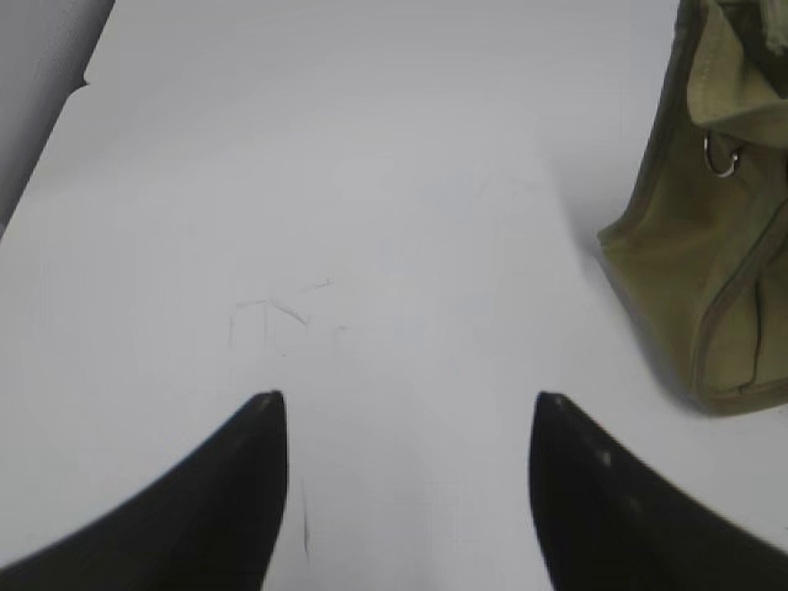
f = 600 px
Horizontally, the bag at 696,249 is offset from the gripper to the right.
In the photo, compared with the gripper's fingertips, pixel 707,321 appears higher.
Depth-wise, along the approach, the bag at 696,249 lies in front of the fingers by 27 centimetres.
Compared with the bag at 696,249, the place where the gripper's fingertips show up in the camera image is lower.
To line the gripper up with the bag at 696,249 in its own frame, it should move 19 centimetres right and 5 centimetres down.
